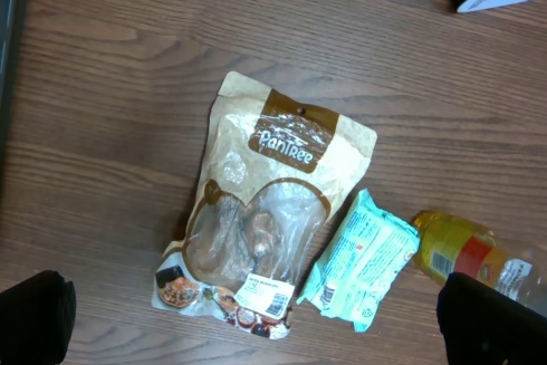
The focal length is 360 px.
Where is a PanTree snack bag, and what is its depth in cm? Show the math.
Position in the image: (288, 151)
Opposite edges: (217, 317), (303, 104)
Span in the image = √((303 − 217)² + (317 − 104)²) = 230 px
True span ≈ 21.2 cm
Distance from the camera = focal length × true span / span in the image = 360 × 21.2 / 230 = 33.2 cm
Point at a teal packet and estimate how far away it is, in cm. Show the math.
Position in the image: (370, 251)
Opposite edges: (329, 316), (392, 214)
Span in the image = √((392 − 329)² + (316 − 214)²) = 120 px
True span ≈ 11.5 cm
Distance from the camera = focal length × true span / span in the image = 360 × 11.5 / 120 = 34.5 cm
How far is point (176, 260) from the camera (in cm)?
32.0
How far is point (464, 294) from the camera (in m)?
0.083
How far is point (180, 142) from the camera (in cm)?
34.2
